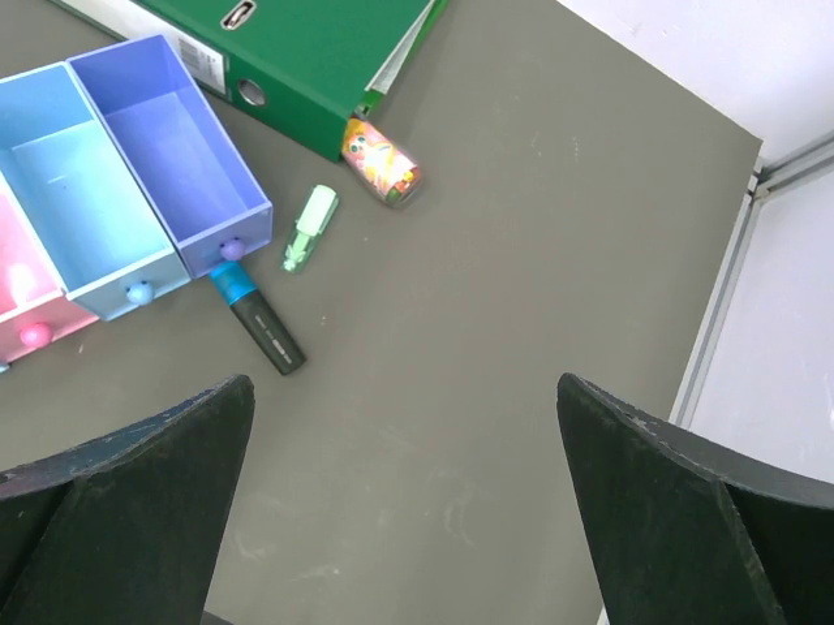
If this photo were flipped left to right, which half would the light blue bin at (91, 215) appear in, right or left? Answer: Right.
Would it be wrong to say the light blue bin at (91, 215) is in the right half of the picture? Answer: Yes.
